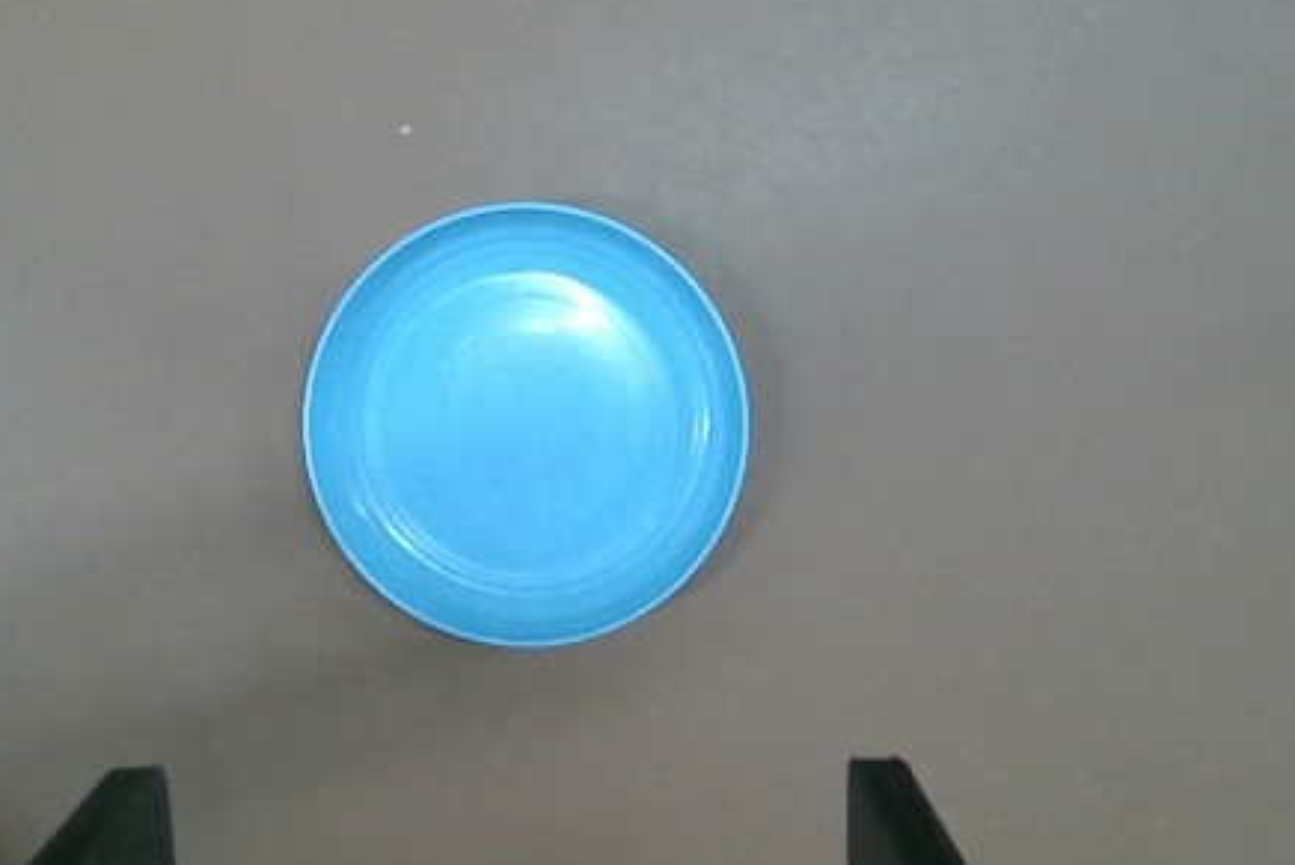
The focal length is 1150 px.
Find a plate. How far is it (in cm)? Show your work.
Pixel: (524, 411)
Endpoints: (304, 423), (747, 423)
Apparent size = 747 − 304 = 443 px
Physical size ≈ 19.6 cm
Depth = focal length × physical size / apparent size = 1150 × 19.6 / 443 = 50.9 cm
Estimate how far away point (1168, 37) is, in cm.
51.4
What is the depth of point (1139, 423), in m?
0.525
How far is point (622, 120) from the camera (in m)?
0.520
